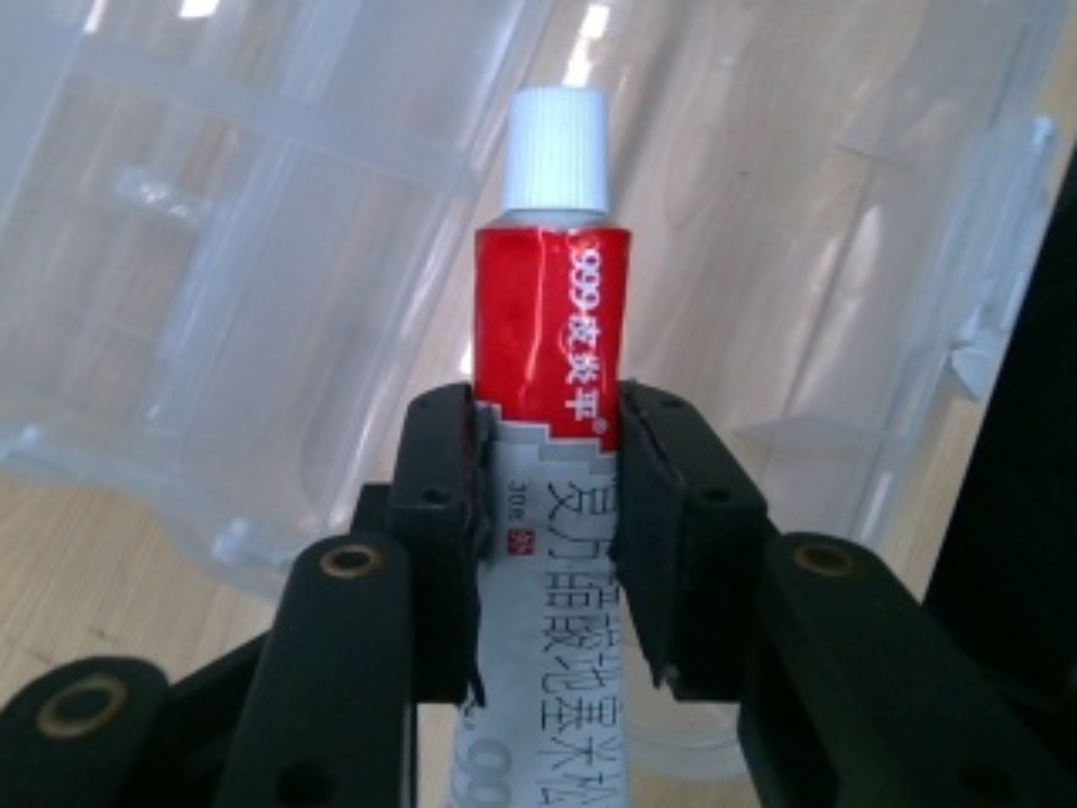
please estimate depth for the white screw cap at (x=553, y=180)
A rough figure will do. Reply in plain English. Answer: Along the camera's viewing axis, the white screw cap at (x=553, y=180) is 4 in out.
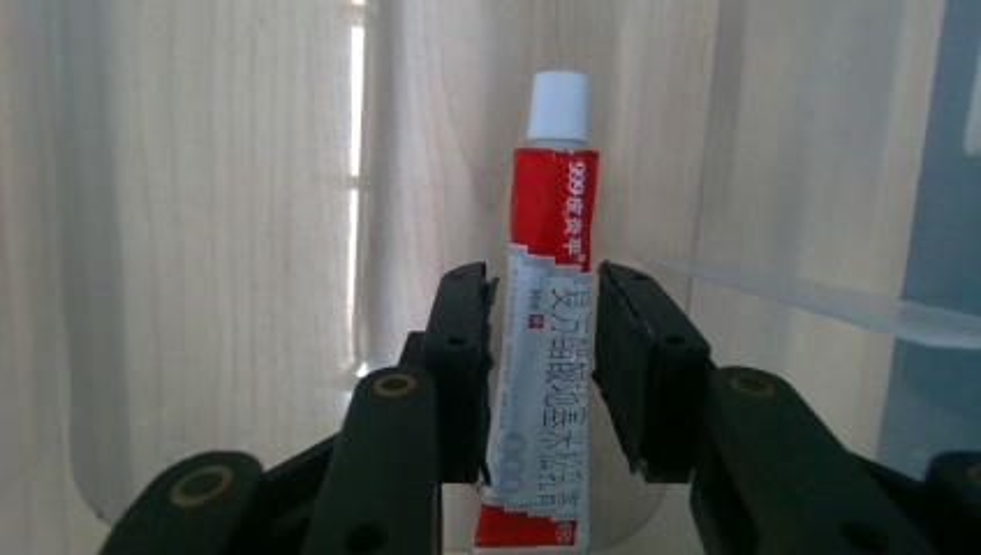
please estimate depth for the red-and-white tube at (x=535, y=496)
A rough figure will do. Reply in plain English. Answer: Along the camera's viewing axis, the red-and-white tube at (x=535, y=496) is 4 in out.
